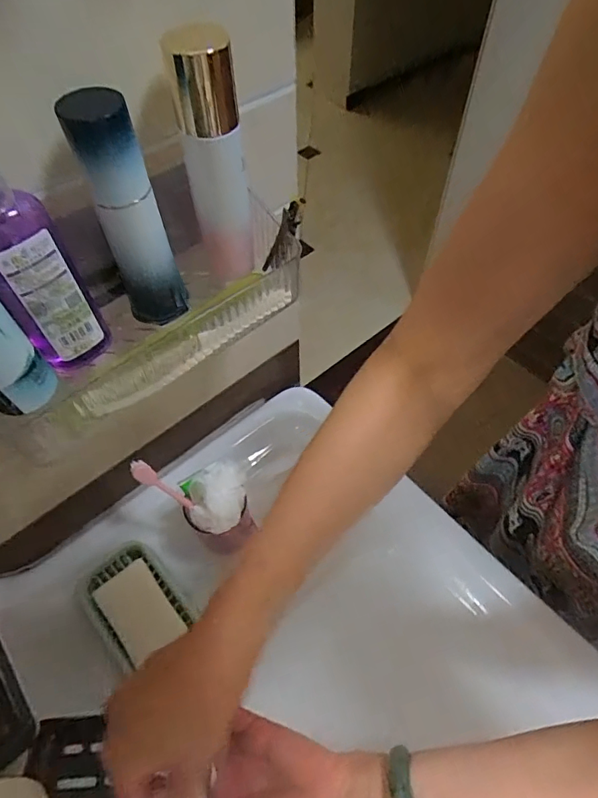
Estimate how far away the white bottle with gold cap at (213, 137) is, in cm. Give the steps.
Opposite edges: (191, 24), (242, 277)
Actual span ≈ 18.8 cm
Span in the image = √((242 - 191)² + (277 - 24)²) = 258 px
Focal length ≈ 470 px
Depth = focal length · actual span / span in the image = 470 · 18.8 / 258 = 34.2 cm
